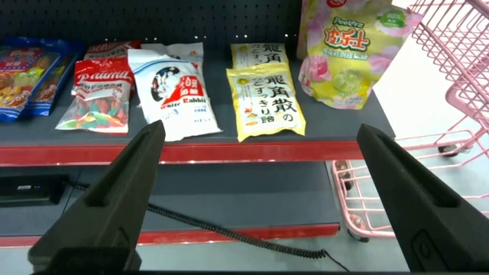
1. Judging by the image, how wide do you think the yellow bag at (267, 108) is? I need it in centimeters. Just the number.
12.0
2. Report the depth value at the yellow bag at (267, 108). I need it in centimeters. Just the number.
46.9
